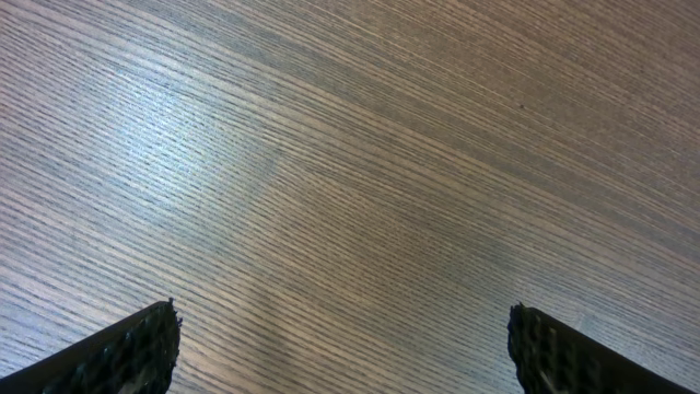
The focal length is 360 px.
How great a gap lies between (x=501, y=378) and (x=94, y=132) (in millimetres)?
211

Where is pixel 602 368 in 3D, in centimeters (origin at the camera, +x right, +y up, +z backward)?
(4.7, -3.2, -6.5)

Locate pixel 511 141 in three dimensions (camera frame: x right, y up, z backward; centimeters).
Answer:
(7.9, 2.8, -17.3)

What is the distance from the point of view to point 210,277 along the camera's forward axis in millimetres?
150

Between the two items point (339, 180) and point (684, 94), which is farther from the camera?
point (684, 94)

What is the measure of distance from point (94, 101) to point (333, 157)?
0.339 feet

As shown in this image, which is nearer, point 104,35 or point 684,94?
point 104,35

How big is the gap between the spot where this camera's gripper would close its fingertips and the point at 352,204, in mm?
72

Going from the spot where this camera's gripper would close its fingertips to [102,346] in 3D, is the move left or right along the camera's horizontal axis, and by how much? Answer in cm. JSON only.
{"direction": "left", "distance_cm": 4.7}

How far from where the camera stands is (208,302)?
0.149 meters

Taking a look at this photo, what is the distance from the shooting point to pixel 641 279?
17.8cm

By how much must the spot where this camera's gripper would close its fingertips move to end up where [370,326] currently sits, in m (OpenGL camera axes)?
(0.010, -0.023, -0.062)

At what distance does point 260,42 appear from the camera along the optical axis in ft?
0.523

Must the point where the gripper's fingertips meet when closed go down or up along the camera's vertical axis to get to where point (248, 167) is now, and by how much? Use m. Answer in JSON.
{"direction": "up", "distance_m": 0.047}

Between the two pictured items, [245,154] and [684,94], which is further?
[684,94]

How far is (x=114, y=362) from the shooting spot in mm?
71

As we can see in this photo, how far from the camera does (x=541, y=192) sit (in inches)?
6.83

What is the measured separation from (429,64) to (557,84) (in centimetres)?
6.8

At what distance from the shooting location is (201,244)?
150 millimetres

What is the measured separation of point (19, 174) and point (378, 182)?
14.9 centimetres

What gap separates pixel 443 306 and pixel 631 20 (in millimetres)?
182

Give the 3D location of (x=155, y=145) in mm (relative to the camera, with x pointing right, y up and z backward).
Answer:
(-83, 23, -151)

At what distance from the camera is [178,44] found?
15.5cm

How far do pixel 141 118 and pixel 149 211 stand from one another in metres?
0.040

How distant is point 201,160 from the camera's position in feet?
0.501
